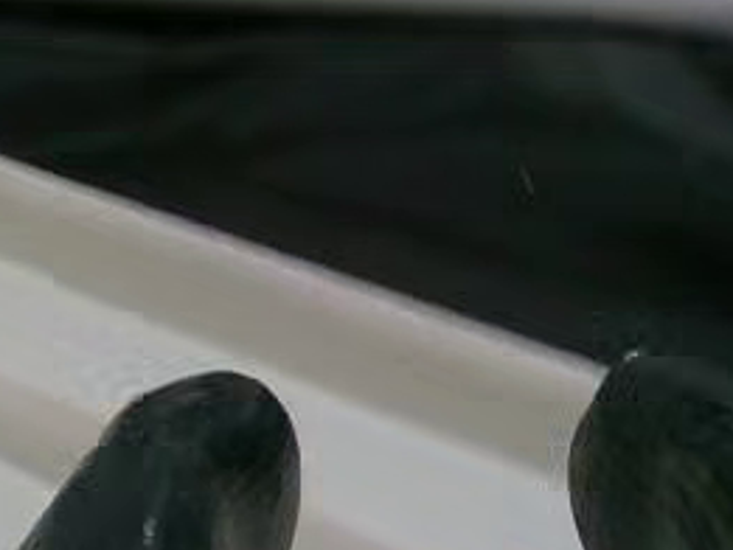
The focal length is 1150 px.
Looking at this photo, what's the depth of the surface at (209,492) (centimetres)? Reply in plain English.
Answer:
The surface at (209,492) has a depth from the camera of 7.7 centimetres.
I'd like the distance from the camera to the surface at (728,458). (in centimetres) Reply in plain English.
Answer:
The surface at (728,458) appears at a camera distance of 7.3 centimetres.
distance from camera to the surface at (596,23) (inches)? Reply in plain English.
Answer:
From where the picture was taken, the surface at (596,23) is about 13.0 inches away.
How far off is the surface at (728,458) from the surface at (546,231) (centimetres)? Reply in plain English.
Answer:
A string stretched from the surface at (546,231) to the surface at (728,458) would measure 18.8 centimetres.
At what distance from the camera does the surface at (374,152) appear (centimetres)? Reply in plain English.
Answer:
The distance between the lens and the surface at (374,152) is 28.2 centimetres.
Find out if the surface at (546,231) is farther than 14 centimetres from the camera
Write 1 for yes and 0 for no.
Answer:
1
